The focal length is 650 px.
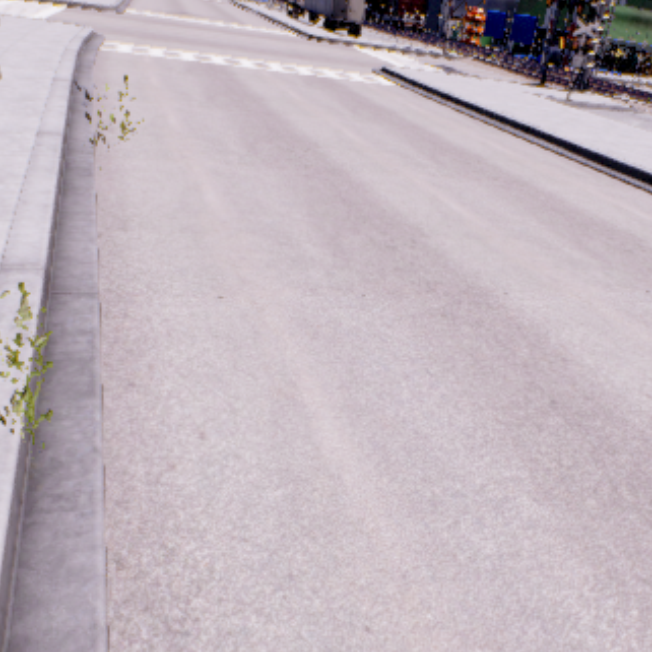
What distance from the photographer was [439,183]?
1214cm

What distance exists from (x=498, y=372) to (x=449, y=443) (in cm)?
132

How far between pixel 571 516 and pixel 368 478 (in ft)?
4.31

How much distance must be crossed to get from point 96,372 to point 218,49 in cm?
2832

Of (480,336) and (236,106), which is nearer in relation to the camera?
(480,336)

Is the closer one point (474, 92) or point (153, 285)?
point (153, 285)

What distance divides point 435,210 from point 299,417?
651 centimetres

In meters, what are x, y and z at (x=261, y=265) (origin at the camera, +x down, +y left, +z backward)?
(-0.60, 0.67, -7.45)

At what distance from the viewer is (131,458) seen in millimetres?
4100

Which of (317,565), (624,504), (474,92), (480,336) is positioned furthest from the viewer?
(474,92)

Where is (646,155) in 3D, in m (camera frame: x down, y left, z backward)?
(-4.21, -8.11, -16.59)

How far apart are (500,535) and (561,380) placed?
2293 mm

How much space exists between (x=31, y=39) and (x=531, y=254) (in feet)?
61.3

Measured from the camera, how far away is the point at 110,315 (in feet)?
19.5

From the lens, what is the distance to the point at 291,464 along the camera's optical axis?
13.6 ft

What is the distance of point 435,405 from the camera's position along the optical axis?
4967 millimetres

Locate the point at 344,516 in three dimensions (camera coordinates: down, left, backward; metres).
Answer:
(1.13, -0.11, -3.70)

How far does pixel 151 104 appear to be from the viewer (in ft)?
52.5

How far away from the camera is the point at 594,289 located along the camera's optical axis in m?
7.80

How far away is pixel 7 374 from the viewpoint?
170 inches

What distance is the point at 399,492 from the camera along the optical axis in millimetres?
3941

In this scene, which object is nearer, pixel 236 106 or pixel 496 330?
pixel 496 330

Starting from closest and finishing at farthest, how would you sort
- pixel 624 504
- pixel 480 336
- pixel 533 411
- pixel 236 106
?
pixel 624 504
pixel 533 411
pixel 480 336
pixel 236 106
